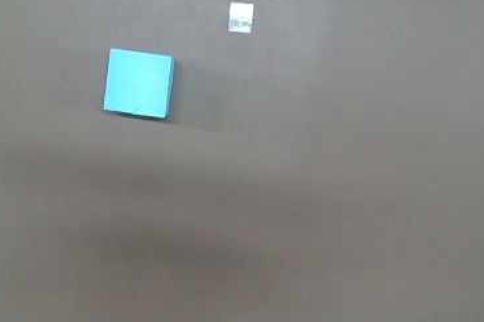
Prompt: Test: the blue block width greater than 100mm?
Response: no

